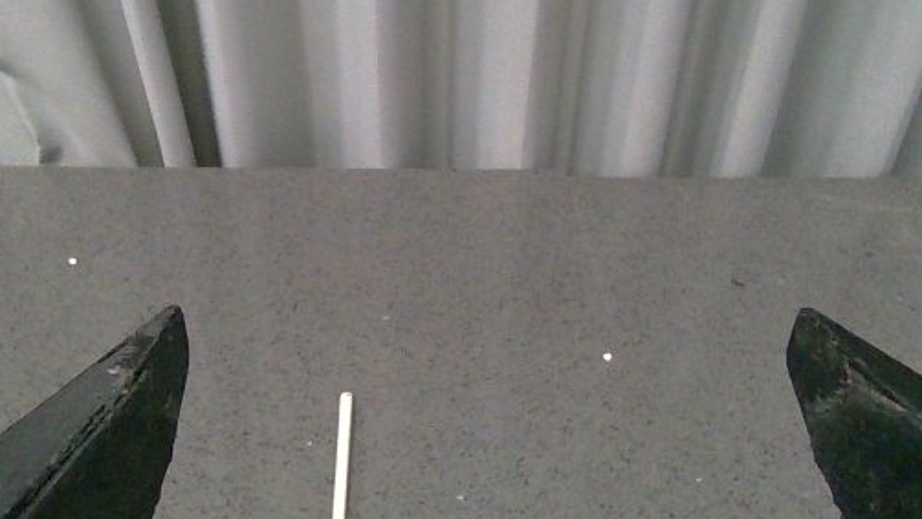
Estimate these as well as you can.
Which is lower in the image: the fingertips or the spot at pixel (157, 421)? The spot at pixel (157, 421)
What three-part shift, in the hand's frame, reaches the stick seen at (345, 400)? Left: 5.1 centimetres, then down: 28.5 centimetres, then forward: 24.2 centimetres
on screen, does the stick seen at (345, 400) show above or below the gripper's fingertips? Below
